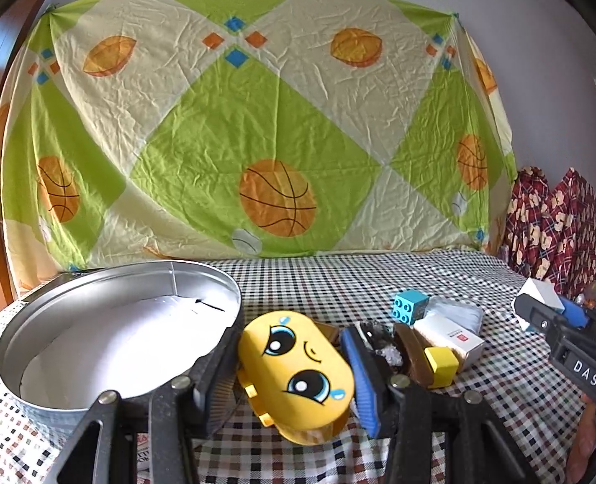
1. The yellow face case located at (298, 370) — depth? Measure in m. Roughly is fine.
0.09 m
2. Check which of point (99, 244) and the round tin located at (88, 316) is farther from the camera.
point (99, 244)
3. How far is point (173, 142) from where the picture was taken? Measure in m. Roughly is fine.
0.43 m
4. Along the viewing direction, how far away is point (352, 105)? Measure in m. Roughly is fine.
0.49 m
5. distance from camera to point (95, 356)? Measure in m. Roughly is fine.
0.19 m
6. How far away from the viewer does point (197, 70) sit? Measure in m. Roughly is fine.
0.40 m
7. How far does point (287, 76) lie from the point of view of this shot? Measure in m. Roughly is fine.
0.45 m
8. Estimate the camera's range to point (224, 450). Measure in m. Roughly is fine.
0.12 m
